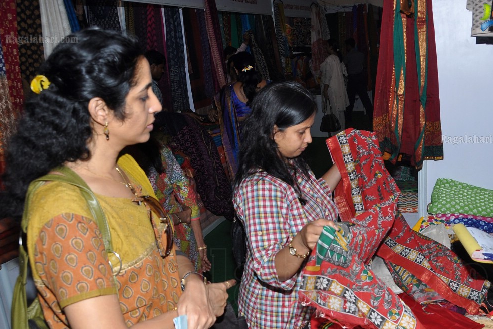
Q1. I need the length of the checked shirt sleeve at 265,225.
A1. 1.1 feet

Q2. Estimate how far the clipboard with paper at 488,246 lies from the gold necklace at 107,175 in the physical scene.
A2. 3.5 feet

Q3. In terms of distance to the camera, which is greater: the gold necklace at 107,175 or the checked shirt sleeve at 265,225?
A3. the checked shirt sleeve

